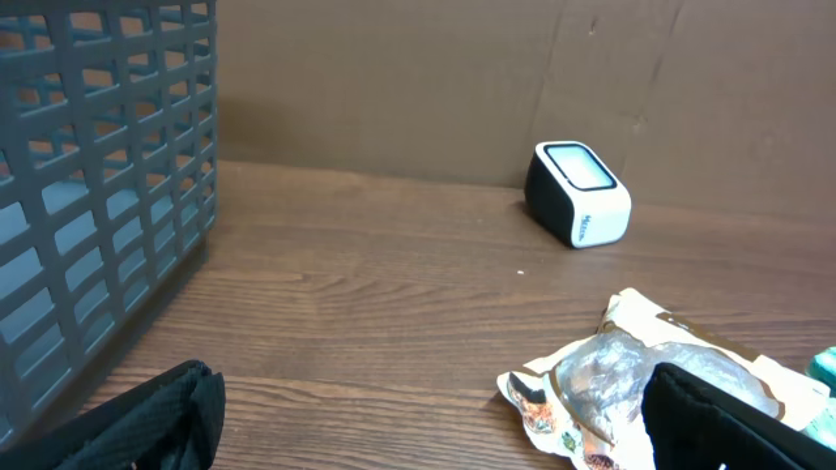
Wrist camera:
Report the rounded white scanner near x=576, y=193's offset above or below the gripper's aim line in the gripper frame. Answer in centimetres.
9.3 centimetres down

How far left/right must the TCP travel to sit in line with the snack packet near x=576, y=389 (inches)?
4.2 inches to the right

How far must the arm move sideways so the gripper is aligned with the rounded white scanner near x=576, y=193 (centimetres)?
17.6 centimetres to the right

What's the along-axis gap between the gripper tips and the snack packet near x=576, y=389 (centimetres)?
approximately 13.9 centimetres

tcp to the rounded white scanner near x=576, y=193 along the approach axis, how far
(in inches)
approximately 14.8 inches

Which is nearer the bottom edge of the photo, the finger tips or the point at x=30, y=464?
the point at x=30, y=464

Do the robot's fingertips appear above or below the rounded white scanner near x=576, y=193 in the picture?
below

